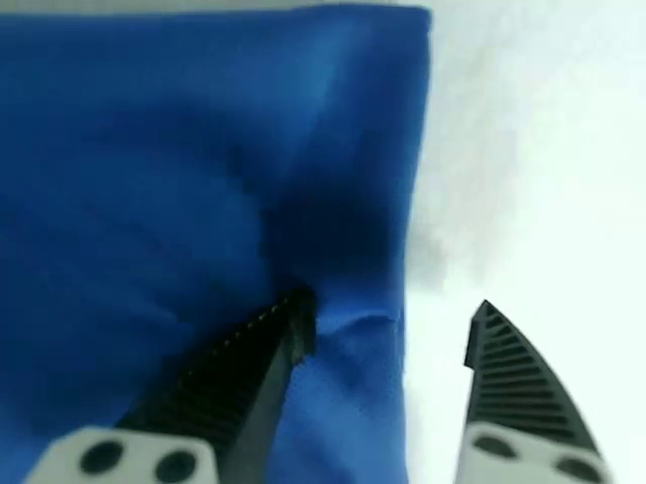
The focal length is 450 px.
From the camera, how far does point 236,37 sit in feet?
0.332

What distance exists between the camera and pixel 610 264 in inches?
5.30

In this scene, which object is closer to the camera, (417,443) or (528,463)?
(528,463)

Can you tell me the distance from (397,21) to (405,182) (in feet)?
0.122

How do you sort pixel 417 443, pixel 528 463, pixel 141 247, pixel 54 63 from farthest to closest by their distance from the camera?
1. pixel 417 443
2. pixel 141 247
3. pixel 54 63
4. pixel 528 463

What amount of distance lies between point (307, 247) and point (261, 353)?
0.032 m

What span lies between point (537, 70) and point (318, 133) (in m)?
0.055

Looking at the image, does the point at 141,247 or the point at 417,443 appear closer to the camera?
the point at 141,247

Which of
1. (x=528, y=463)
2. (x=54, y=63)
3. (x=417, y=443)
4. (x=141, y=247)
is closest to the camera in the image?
(x=528, y=463)

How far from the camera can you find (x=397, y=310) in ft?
0.423

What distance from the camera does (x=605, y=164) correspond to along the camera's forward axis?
12.2 cm

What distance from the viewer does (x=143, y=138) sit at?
107 mm

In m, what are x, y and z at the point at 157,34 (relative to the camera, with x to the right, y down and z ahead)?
(-0.037, -0.044, 0.098)

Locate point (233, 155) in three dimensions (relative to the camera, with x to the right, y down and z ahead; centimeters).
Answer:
(-2.4, -2.1, 11.2)

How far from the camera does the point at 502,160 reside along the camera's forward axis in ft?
0.387

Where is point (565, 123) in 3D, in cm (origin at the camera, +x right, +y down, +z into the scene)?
(6.0, -3.0, 11.6)

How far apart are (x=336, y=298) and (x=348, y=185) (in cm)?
3.2

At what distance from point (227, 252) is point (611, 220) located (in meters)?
0.107

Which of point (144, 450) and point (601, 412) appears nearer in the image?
point (144, 450)

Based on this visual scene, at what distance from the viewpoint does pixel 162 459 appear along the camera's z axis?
0.071 meters

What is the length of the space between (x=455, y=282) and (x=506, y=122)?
4.5 cm

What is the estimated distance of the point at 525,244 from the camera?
12.8 cm

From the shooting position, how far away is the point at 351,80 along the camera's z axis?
4.21 inches
